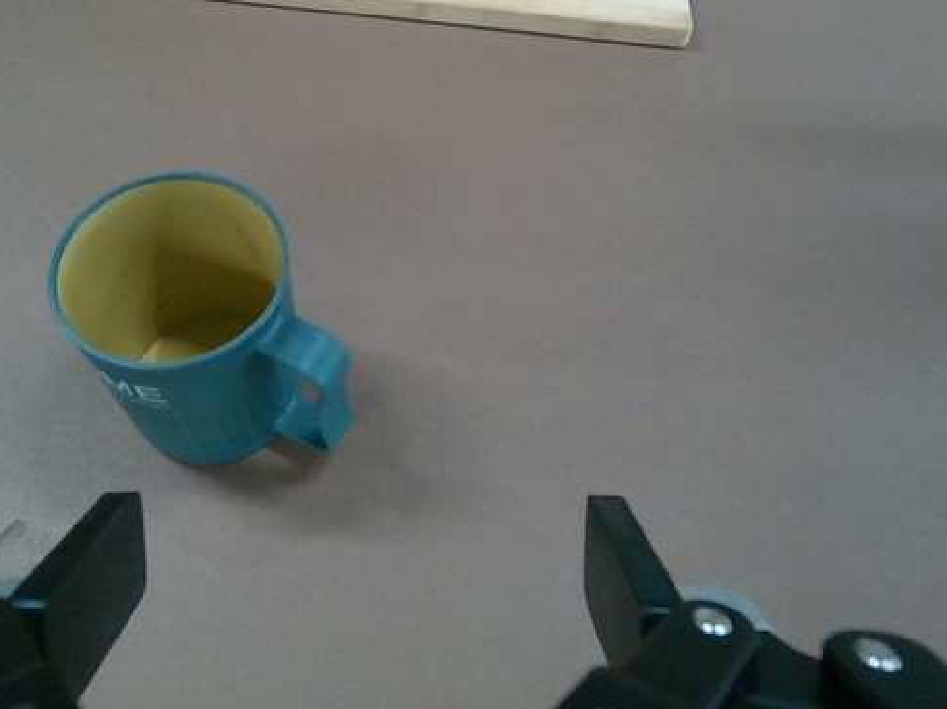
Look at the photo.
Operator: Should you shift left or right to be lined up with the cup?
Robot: Left
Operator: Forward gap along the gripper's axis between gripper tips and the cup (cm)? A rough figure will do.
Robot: 17 cm
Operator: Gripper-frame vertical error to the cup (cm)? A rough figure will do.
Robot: Up by 3 cm
